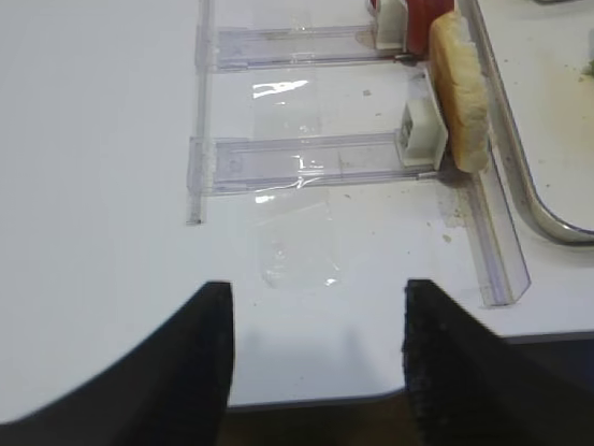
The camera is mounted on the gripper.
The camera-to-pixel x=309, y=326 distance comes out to 29 centimeters.
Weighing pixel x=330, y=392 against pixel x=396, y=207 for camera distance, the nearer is pixel x=330, y=392.
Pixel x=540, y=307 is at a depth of 29 centimeters.
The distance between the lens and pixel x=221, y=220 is 32 centimeters.
